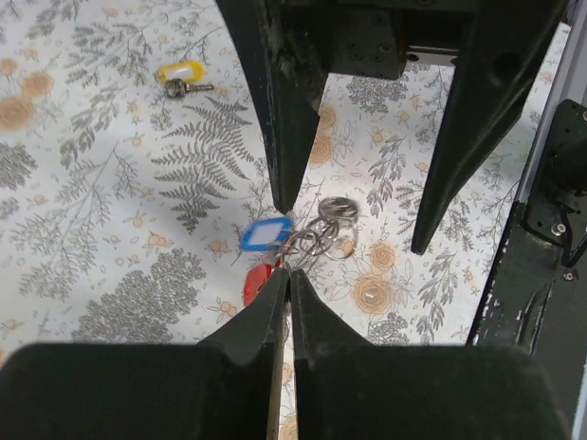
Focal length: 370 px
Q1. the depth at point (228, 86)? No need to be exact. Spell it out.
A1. Forty-two centimetres

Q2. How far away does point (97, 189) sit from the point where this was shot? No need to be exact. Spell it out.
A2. Thirty-seven centimetres

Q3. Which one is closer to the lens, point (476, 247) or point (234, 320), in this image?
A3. Point (234, 320)

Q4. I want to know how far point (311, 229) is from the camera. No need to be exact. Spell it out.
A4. Thirty-eight centimetres

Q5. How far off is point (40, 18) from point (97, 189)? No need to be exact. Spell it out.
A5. Twenty-two centimetres

